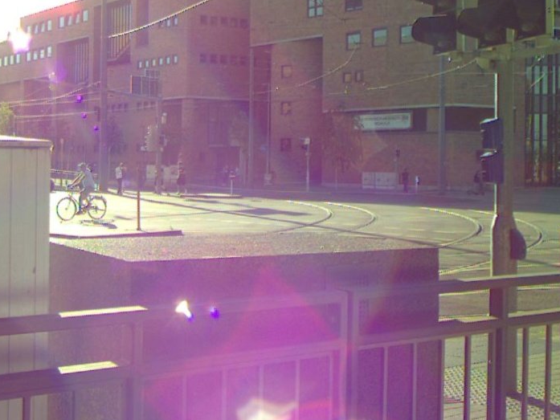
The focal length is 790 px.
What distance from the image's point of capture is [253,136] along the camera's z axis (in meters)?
71.0

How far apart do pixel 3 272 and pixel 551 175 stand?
6589 centimetres

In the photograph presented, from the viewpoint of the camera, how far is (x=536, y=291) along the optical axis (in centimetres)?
1074

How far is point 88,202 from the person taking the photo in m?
24.5

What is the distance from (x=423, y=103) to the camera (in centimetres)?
6690

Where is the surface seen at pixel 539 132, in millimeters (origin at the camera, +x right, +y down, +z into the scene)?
(20718, -6266, 70632)

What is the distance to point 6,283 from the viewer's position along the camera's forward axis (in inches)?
377

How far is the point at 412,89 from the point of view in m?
67.2

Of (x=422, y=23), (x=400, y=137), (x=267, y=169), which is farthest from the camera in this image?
(x=267, y=169)

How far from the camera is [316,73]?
2964 inches

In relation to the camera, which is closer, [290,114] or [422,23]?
[422,23]

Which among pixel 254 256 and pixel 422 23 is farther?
pixel 254 256

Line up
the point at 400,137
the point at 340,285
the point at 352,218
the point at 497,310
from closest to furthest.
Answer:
the point at 497,310
the point at 340,285
the point at 352,218
the point at 400,137

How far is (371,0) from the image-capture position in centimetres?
6902

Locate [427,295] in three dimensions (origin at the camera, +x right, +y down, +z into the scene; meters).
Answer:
(1.68, 0.95, 10.05)

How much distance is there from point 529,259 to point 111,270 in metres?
7.11

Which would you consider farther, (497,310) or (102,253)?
(102,253)

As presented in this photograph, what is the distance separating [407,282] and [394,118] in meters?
58.5

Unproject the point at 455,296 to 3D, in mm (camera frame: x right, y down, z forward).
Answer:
(1965, 954, 9904)

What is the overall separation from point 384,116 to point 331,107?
643 cm

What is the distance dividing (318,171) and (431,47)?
67.6m

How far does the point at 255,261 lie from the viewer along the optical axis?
12.7 m

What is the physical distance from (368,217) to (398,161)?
4571cm
